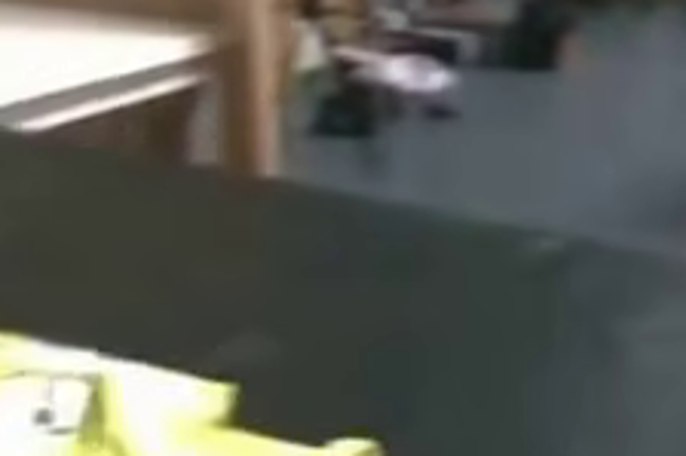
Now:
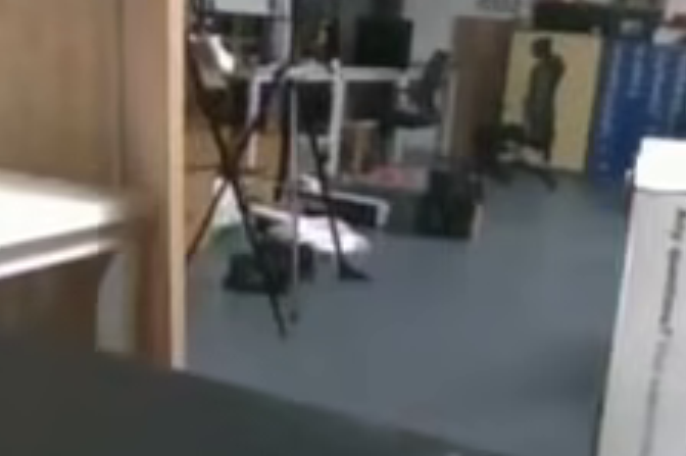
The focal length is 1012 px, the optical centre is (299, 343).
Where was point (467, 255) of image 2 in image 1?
[558, 87]
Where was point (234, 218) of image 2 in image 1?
[318, 61]
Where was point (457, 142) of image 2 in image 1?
out of view
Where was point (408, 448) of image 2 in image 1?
[505, 238]
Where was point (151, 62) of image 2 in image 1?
out of view
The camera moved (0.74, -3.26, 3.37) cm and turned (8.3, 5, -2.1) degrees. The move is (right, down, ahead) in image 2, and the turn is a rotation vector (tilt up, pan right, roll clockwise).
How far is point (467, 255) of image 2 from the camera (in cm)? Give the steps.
Match in image 1: (558, 87)
Lens distortion: small
With the camera's turn undone = (558, 87) rotated by (-8.3, -5, 2.1) degrees = (467, 249)
Parallax in y = 249 - 255 = -6 px, too small to triangulate
Depth ≈ 489.2 cm
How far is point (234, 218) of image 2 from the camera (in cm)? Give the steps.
Match in image 1: (318, 61)
Lens distortion: small
With the camera's turn undone = (318, 61) rotated by (-8.3, -5, 2.1) degrees = (238, 213)
Parallax in y = 213 - 218 = -5 px, too small to triangulate
Depth ≈ 493.9 cm
